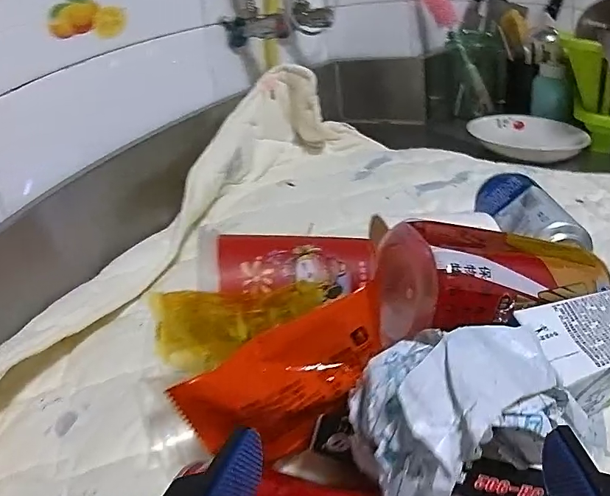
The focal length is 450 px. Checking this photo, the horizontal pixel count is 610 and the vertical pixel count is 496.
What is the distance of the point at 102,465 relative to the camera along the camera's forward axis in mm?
243

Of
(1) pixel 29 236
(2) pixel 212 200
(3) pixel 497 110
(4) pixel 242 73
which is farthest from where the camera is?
(3) pixel 497 110

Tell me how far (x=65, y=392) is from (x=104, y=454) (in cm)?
8.4

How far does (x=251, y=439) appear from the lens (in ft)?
0.35

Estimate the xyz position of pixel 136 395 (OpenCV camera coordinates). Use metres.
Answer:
(-0.123, 0.097, 0.294)

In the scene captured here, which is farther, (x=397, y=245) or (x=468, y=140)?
(x=468, y=140)

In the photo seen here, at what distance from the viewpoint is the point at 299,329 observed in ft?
0.66

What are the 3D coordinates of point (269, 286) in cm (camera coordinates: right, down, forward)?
(-2.2, 2.3, 27.8)

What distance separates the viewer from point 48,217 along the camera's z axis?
1.238 ft

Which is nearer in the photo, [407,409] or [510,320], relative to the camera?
[407,409]

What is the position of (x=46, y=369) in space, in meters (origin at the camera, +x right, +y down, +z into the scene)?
(-0.225, 0.091, 0.333)

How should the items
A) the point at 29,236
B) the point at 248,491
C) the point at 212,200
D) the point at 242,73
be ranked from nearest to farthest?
the point at 248,491 → the point at 29,236 → the point at 212,200 → the point at 242,73

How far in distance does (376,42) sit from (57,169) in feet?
1.95

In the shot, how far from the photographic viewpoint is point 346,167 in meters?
0.59

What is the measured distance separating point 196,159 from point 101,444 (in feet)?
1.21

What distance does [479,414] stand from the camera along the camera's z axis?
107 millimetres

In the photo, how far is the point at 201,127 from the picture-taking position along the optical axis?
54.6cm

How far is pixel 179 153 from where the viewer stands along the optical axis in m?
0.52

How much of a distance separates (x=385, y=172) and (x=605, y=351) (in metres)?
0.41

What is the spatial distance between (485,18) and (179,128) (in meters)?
0.70

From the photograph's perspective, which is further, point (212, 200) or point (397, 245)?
point (212, 200)

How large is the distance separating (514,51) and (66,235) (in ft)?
2.65

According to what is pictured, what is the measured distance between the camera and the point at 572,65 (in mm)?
547
